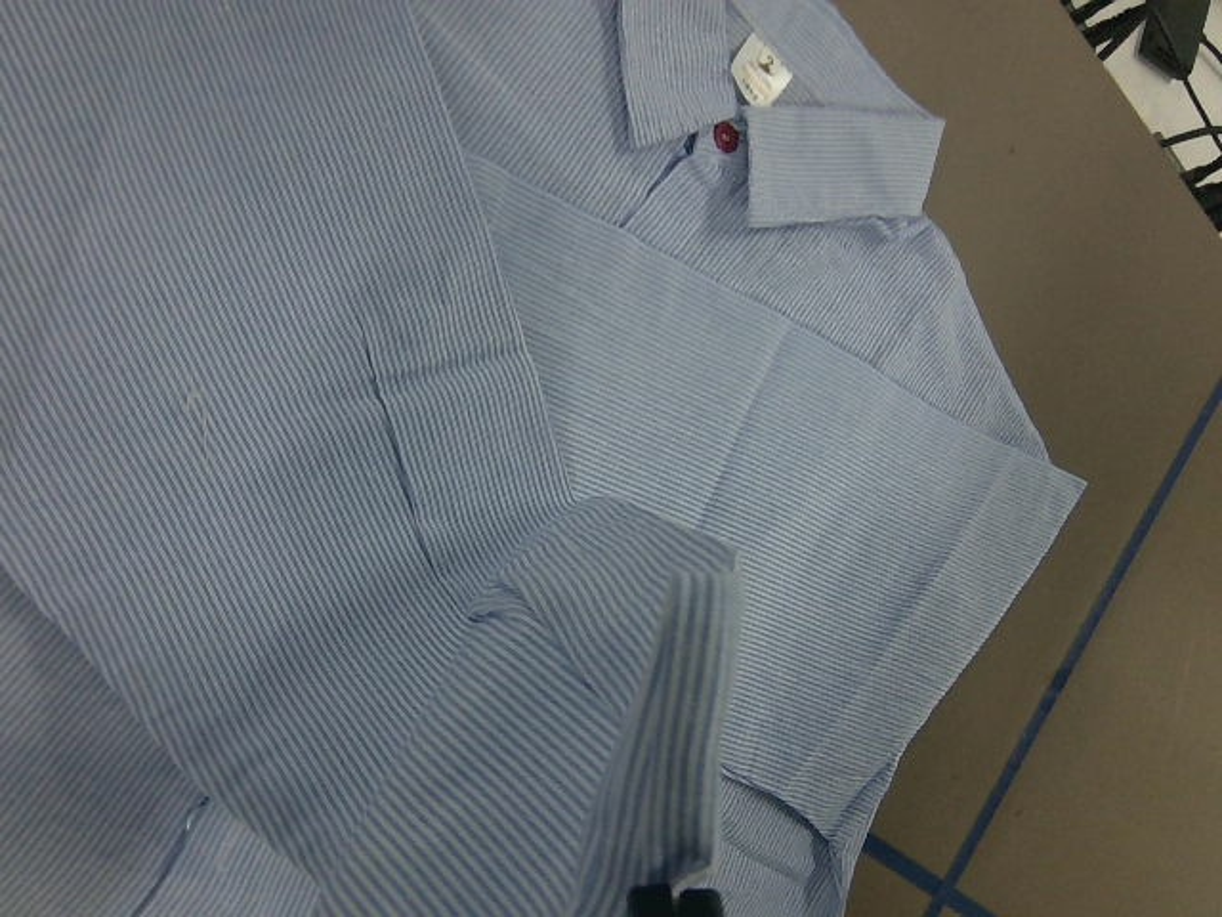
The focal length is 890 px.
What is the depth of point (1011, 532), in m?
0.45
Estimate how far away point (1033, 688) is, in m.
0.48
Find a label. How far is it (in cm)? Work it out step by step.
Location: (760, 77)
Edges: (738, 53), (778, 94)
Apparent span = √((778 - 738)² + (94 - 53)²) = 57 px
Real span ≈ 2.4 cm
Depth = focal length × real span / apparent span = 890 × 2.4 / 57 = 37.5 cm
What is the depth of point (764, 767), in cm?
39.7
